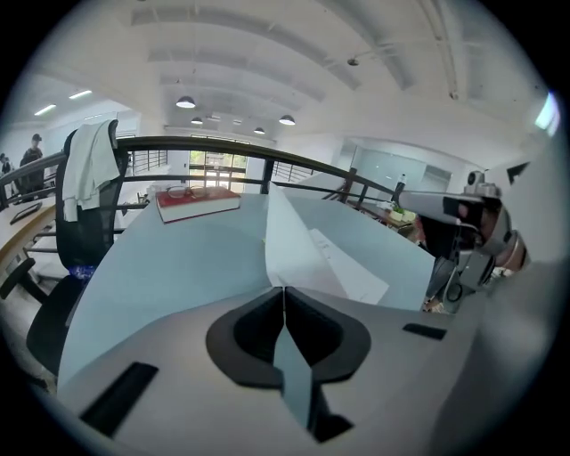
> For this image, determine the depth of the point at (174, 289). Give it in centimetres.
16.5
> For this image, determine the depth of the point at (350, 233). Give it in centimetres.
50.2
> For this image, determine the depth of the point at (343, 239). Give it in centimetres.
44.5
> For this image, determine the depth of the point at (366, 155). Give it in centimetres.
446.1
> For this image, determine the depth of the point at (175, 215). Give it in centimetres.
31.8
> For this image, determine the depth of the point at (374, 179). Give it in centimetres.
443.2
